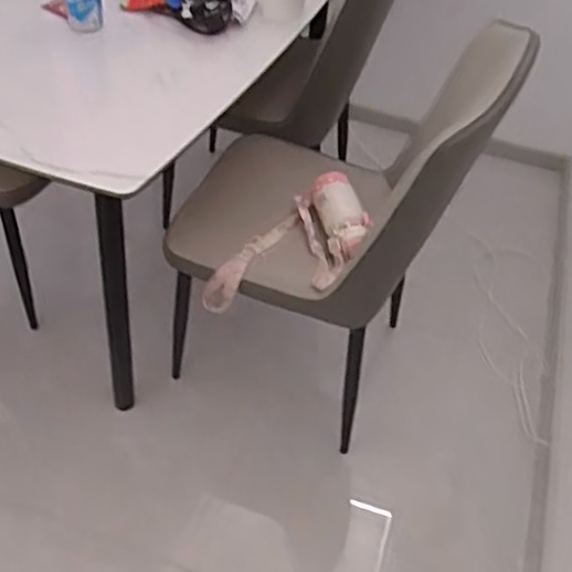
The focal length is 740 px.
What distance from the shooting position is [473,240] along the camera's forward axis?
200.1 cm

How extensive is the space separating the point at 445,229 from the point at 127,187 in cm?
108.4

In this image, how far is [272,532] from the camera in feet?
5.552

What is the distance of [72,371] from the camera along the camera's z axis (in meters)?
1.714

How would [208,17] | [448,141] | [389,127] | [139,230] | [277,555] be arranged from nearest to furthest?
[448,141] < [208,17] < [277,555] < [139,230] < [389,127]

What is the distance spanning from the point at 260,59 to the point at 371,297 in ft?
1.524

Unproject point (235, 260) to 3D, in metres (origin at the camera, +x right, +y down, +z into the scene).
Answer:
(-0.092, -0.048, 1.334)

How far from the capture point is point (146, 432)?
5.498ft

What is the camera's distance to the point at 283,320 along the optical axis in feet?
5.674

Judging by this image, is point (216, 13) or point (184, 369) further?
point (184, 369)

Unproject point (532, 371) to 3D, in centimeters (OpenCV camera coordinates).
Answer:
(60.8, 21.0, 187.2)

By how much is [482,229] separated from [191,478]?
102.8 centimetres

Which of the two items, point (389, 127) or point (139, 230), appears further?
point (389, 127)

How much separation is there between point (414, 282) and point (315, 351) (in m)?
0.326

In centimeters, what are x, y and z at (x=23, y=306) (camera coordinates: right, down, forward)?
(-62.4, 4.8, 171.6)

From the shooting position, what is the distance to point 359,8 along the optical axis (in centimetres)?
152.1

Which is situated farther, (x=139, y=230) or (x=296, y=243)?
(x=139, y=230)

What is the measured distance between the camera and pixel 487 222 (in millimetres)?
2089

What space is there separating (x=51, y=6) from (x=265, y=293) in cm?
67.9

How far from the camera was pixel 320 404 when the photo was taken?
5.816 feet

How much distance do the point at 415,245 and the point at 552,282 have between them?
39.97 inches

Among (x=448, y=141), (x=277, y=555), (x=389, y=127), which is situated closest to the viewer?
(x=448, y=141)

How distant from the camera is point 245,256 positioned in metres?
1.344
